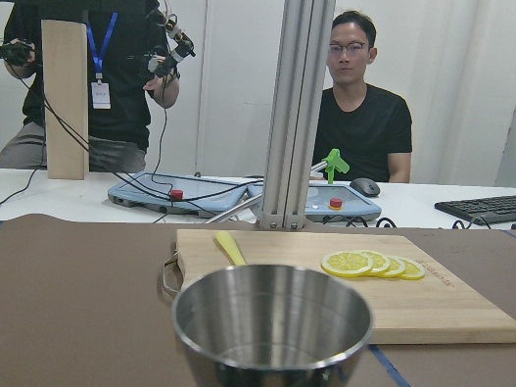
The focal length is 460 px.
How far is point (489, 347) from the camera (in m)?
0.433
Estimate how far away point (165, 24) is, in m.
1.189
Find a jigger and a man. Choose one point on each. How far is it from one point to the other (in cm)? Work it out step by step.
Jigger: pixel (274, 336), depth ≈ 14.0 cm
Man: pixel (363, 122), depth ≈ 175.7 cm
Difference across the image ≈ 63.2 cm
Depth difference = 175.7 - 14.0 = 161.7 cm
Straight-line distance = √(difference across the image² + depth difference²) = √(63.2² + 161.7²) = 173.6 cm
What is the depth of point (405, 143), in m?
1.763
